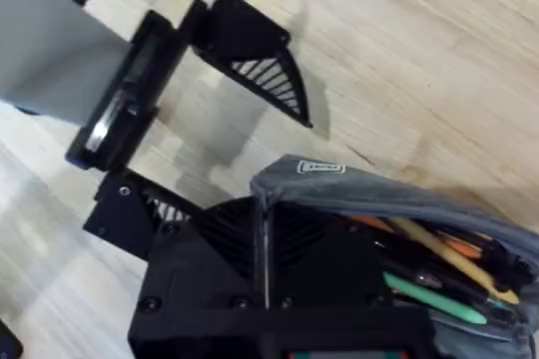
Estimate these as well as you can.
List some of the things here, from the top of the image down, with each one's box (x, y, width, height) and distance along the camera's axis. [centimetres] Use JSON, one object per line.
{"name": "yellow pencil", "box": [391, 218, 128, 86], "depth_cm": 26.7}
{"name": "black pen", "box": [369, 228, 132, 78], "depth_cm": 26.5}
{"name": "orange pen", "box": [437, 232, 45, 27], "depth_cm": 27.1}
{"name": "green pen", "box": [383, 272, 104, 52], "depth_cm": 25.6}

